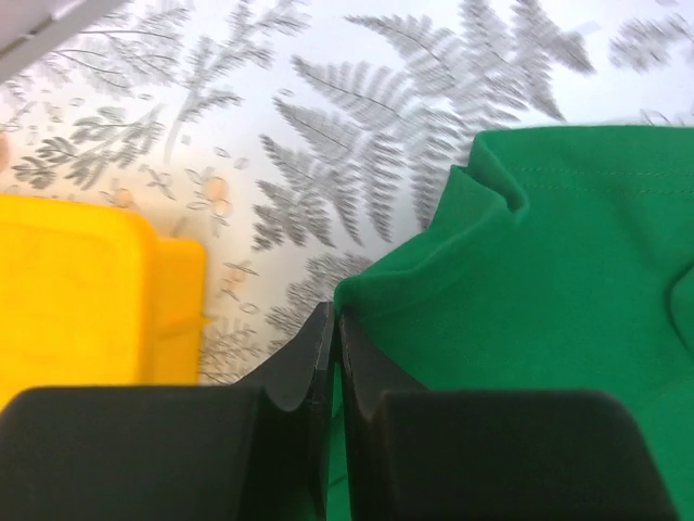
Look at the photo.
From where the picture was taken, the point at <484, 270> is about 16.2 cm away.
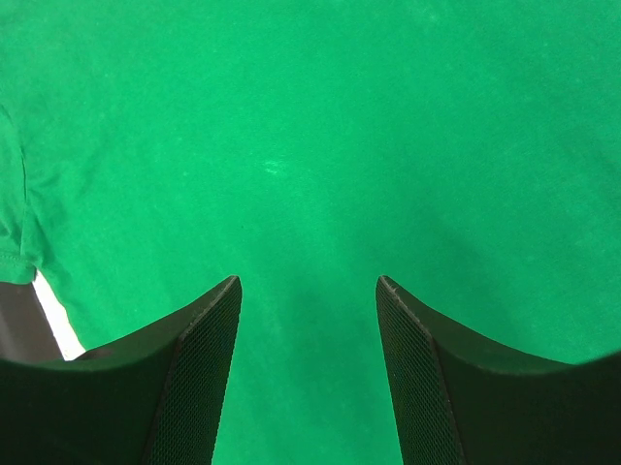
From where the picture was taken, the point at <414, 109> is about 21.0 cm away.
